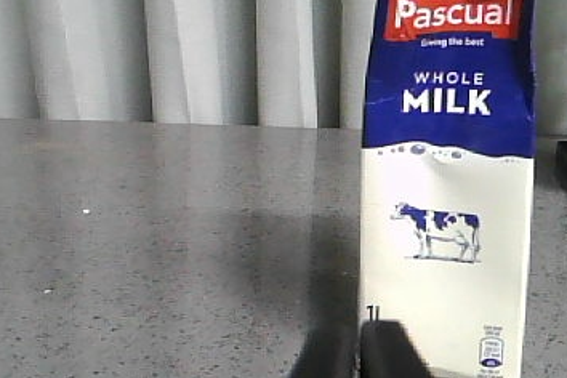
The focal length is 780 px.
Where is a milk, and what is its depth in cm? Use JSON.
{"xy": [446, 146], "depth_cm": 32.8}
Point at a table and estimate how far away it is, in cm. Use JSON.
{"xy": [52, 316], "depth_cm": 40.8}
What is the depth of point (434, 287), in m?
0.34
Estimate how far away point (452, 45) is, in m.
0.32
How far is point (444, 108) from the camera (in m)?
0.33
